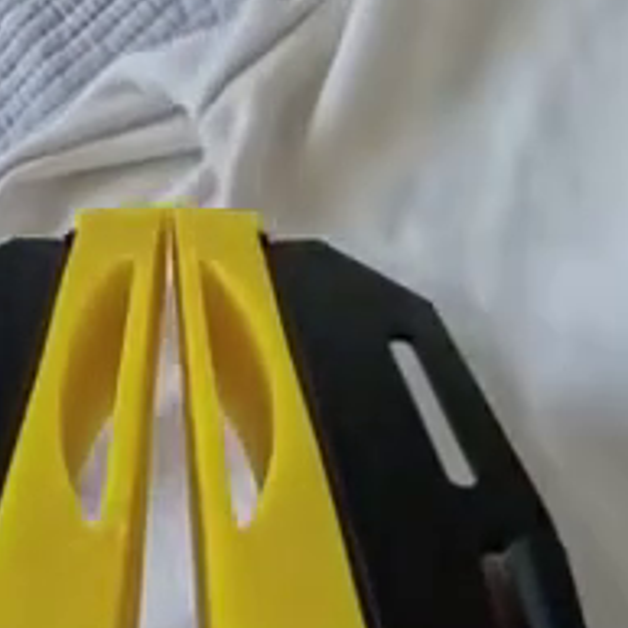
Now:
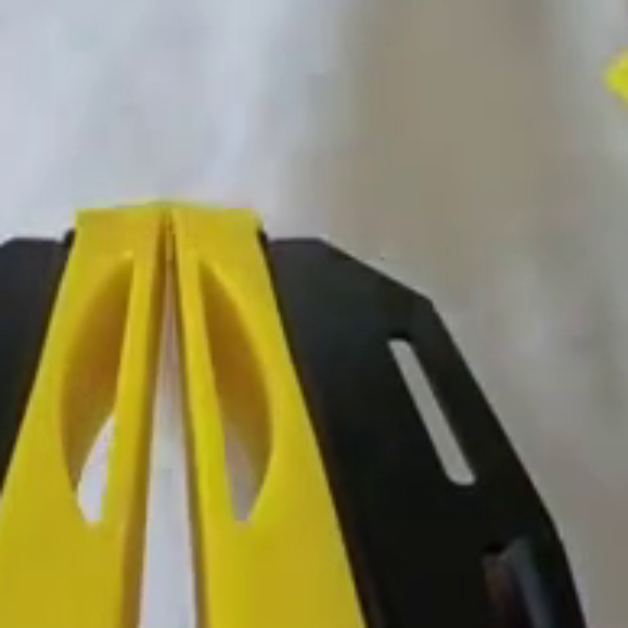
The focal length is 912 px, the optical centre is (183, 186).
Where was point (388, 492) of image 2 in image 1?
on the gripper
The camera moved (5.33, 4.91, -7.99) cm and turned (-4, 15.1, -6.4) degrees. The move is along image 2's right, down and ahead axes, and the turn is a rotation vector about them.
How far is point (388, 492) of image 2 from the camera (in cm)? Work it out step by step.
In image 1: it moves with the camera, so can't triangulate
Depth by eye ≈ 8.0 cm
